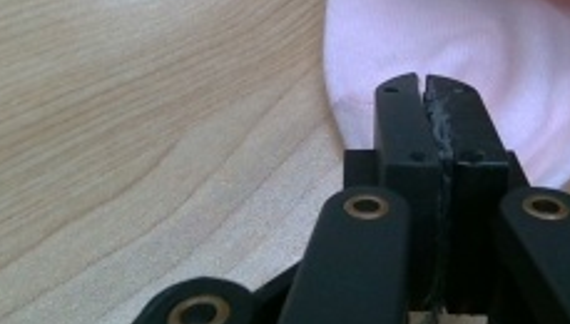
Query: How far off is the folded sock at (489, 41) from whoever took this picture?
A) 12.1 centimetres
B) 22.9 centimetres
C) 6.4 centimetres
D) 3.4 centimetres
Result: A) 12.1 centimetres
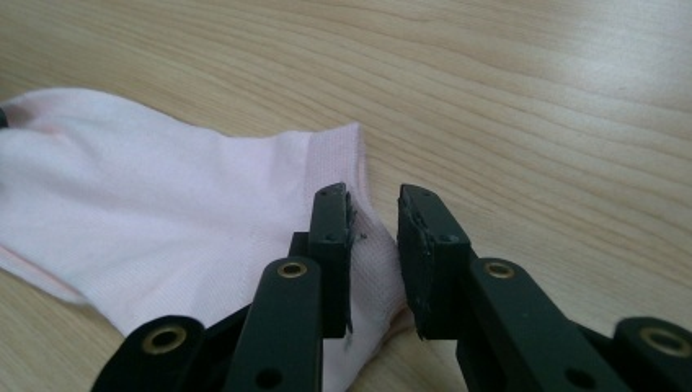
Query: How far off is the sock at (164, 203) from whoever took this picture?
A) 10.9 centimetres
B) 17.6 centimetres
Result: A) 10.9 centimetres
